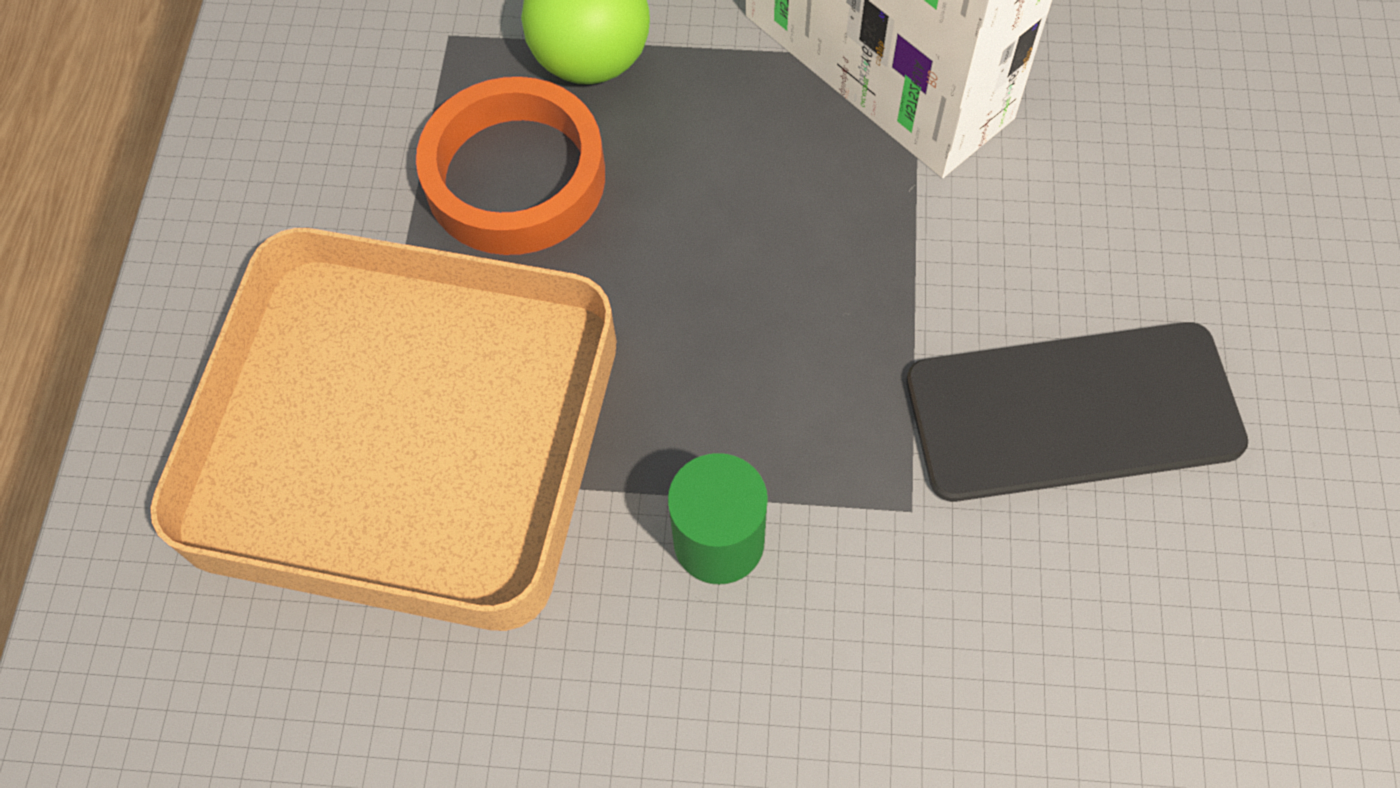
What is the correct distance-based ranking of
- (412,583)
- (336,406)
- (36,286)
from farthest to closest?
(36,286)
(336,406)
(412,583)

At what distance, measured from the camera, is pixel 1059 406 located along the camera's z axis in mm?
637

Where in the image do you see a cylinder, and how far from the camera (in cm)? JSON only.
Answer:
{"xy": [718, 518], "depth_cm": 56.7}

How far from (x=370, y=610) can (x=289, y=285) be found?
18.2 cm

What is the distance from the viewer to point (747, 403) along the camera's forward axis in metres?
0.65

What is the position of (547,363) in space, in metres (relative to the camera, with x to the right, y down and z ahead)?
(-0.076, -0.015, 0.659)

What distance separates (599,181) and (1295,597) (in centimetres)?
39.4

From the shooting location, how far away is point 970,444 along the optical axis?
24.78 inches

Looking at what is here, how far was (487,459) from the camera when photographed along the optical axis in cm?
63.7

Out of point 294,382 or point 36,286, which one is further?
point 36,286

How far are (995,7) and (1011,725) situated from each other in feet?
1.05

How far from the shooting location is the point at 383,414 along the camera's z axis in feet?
2.13

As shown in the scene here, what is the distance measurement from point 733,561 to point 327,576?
7.07 inches

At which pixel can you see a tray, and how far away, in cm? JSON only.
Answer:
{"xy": [392, 428], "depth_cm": 64.6}

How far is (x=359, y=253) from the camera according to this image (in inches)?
26.35

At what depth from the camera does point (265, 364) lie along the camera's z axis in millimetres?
662

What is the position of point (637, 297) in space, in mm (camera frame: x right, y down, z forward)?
(-32, -50, 677)

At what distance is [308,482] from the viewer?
0.63 metres

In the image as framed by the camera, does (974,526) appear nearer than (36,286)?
Yes
